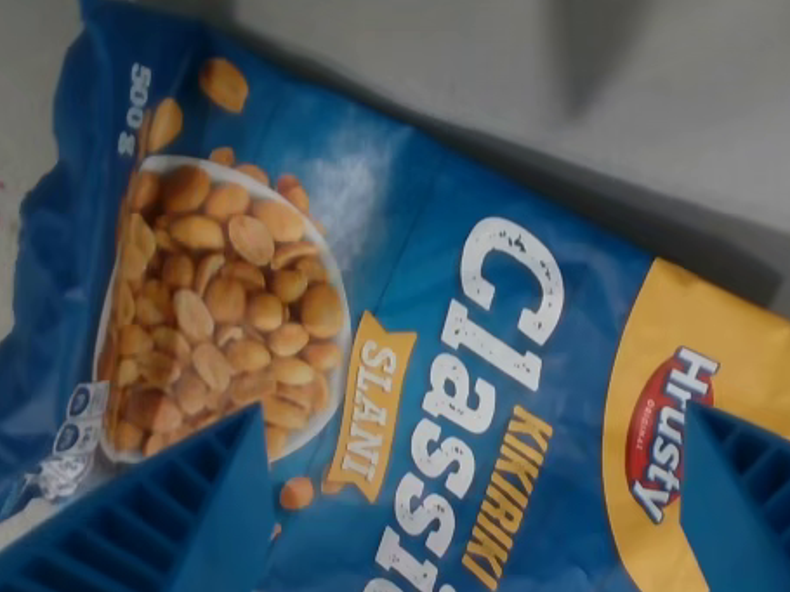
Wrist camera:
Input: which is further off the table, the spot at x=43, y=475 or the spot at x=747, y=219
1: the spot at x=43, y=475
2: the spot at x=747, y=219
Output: 1
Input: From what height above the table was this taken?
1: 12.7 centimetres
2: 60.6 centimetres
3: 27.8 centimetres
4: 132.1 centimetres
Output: 3
